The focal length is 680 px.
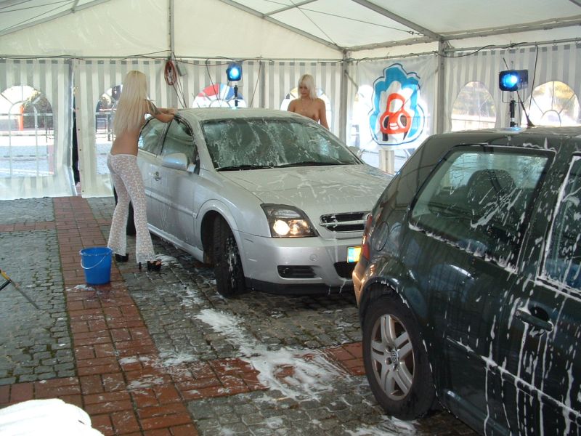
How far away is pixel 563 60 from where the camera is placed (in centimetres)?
839

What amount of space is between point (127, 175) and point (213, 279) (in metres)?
1.38

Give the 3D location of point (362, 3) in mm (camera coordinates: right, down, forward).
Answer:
(1052, -3114, 9836)

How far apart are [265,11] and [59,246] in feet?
19.5

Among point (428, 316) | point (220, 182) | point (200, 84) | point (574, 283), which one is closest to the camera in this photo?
point (574, 283)

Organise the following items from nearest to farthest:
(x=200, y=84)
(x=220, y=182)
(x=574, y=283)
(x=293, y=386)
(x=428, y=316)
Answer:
(x=574, y=283) < (x=428, y=316) < (x=293, y=386) < (x=220, y=182) < (x=200, y=84)

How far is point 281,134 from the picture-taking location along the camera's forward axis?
700 centimetres

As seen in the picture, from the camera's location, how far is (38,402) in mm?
1810

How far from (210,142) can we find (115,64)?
5.83 m

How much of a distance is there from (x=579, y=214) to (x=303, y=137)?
466 cm

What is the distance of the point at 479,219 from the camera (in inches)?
124

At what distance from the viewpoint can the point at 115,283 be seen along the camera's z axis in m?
6.70

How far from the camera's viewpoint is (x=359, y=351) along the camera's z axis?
4.89 meters

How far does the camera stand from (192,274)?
6.99m

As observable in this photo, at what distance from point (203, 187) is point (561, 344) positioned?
14.1 ft

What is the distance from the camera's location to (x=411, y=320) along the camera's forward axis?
3.42m

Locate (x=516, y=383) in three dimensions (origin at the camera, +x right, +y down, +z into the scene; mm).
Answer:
(899, 656, 2684)

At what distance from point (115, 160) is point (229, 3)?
6.07 m

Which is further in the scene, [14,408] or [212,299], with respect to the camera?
[212,299]

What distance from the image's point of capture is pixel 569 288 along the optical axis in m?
2.53

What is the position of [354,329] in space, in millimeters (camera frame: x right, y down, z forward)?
(511, 886, 5371)

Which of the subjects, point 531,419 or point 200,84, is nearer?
point 531,419
